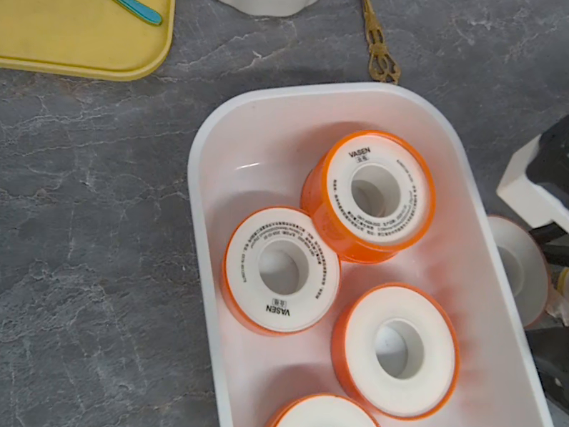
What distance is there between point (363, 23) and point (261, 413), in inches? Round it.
Close to 11 inches.

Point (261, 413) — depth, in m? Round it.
Somewhere near 0.28 meters.

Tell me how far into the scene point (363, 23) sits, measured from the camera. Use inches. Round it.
Somewhere near 15 inches.

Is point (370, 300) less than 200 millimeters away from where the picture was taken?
no

